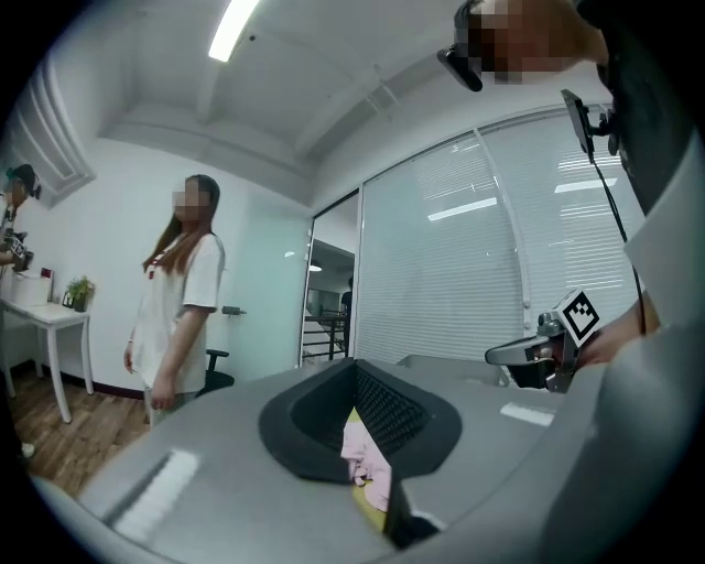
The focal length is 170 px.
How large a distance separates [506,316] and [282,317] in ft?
6.839

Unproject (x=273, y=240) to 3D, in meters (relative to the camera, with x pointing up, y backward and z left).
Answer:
(0.489, -1.928, 0.976)

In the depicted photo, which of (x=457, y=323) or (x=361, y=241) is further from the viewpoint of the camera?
(x=361, y=241)

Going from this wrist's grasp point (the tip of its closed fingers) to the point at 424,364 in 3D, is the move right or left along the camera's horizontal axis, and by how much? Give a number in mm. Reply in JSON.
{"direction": "right", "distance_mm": 316}

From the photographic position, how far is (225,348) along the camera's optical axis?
56.88 inches

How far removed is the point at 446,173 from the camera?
39.41 inches

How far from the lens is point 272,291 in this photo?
1.870 meters

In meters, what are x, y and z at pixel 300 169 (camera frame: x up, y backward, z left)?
(1.808, -2.352, 0.848)

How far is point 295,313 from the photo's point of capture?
6.706 ft

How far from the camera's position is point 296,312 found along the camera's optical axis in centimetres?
205.8

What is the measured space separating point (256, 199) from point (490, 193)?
233.7cm

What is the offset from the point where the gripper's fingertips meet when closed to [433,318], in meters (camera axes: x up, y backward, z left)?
(-0.183, -0.826, -0.483)

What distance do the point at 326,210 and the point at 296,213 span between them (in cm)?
42.8

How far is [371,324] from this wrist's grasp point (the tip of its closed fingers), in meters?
1.188

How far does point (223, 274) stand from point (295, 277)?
86.4 cm

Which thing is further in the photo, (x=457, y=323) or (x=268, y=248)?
(x=268, y=248)

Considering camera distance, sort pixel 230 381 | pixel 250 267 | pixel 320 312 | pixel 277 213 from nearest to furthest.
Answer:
pixel 230 381 < pixel 250 267 < pixel 277 213 < pixel 320 312

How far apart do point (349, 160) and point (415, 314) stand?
6.763 ft

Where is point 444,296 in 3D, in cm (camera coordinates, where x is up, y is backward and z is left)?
(-10.1, -91.6, -54.9)

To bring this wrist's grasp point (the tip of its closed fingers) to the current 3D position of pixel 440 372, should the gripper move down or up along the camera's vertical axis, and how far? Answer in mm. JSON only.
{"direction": "down", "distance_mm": 347}

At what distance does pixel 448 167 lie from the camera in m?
0.990

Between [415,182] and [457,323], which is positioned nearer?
[457,323]

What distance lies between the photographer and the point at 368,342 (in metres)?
1.245

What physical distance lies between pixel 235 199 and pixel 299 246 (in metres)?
0.990

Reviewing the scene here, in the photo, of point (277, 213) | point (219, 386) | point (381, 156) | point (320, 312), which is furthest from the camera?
point (320, 312)

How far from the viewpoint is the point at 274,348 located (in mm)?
1813

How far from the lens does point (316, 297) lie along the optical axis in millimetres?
2776
